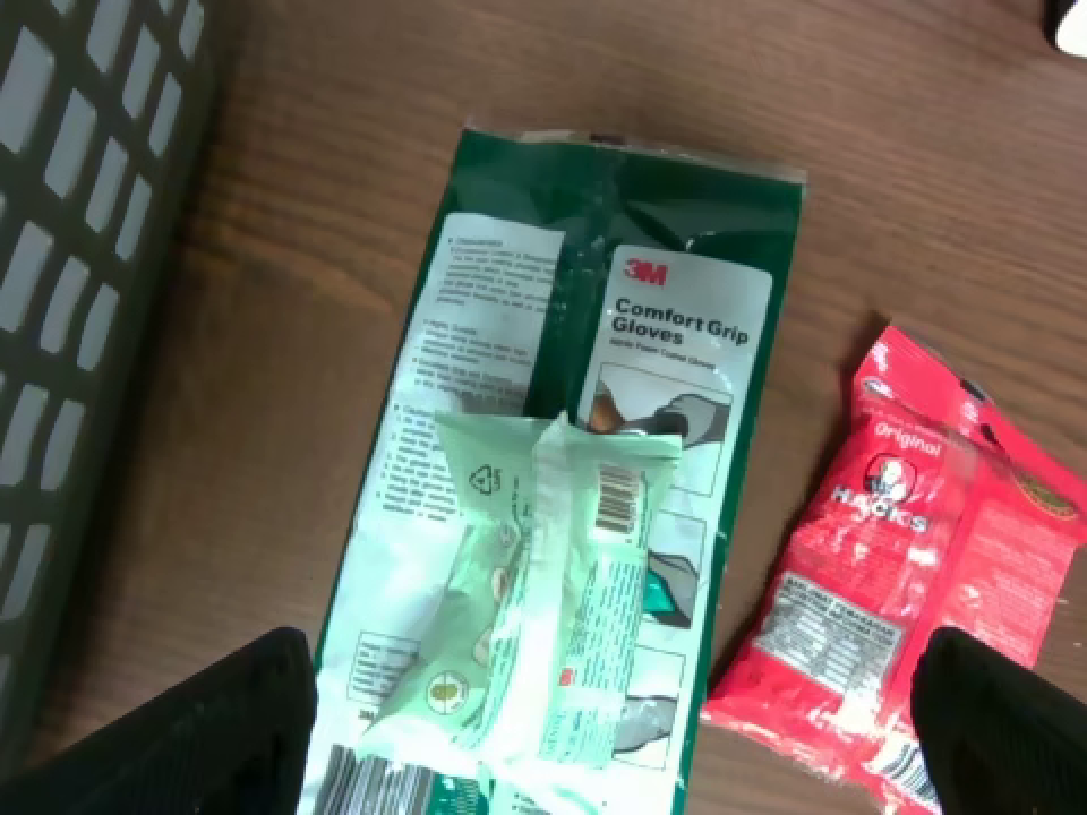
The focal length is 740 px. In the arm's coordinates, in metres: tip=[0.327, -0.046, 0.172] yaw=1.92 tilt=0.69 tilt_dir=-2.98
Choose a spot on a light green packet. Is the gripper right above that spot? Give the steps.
Light green packet: pixel (503, 705)
Where the gripper would land: (536, 614)
Offset right in the image ≈ -0.008 m
Offset up in the image ≈ -0.026 m
Image right, in the arm's axes = (cos(yaw), sin(yaw)) = (cos(1.92), sin(1.92)) = (-0.342, 0.940)
Image up, in the arm's axes = (-sin(yaw), cos(yaw)) = (-0.940, -0.342)
Move = offset right * image right + offset up * image up = -0.008 * (-0.342, 0.940) + (-0.026) * (-0.940, -0.342) = (0.027, 0.001) m
Goal = tip + move = (0.327, -0.046) + (0.027, 0.001) = (0.354, -0.045) m
Length of the move = sqrt(0.027^2 + 0.001^2) = 0.027 m
Lined up (within 0.02 m)? 0.027 >= 0.02, so no
